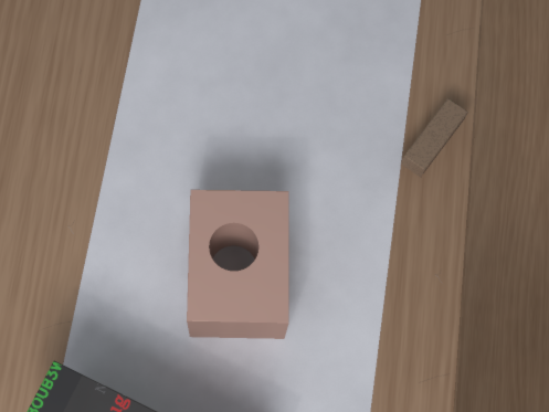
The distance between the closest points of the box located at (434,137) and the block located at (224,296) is 4in.
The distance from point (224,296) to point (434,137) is 8in.
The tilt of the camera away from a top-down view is 17 degrees.
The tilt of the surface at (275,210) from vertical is 90 degrees.
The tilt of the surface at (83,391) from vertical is 90 degrees.
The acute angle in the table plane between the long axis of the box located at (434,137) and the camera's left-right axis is 53 degrees.
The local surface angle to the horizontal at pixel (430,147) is 0 degrees.
